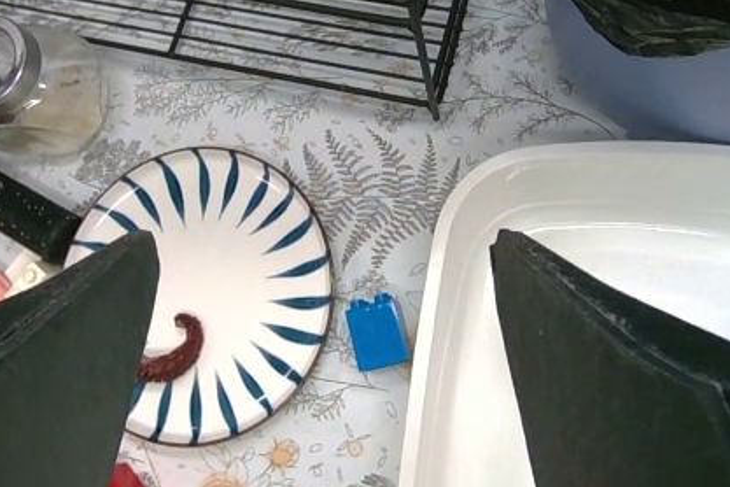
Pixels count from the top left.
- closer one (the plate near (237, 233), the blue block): blue block
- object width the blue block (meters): 0.03
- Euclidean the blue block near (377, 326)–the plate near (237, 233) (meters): 0.12
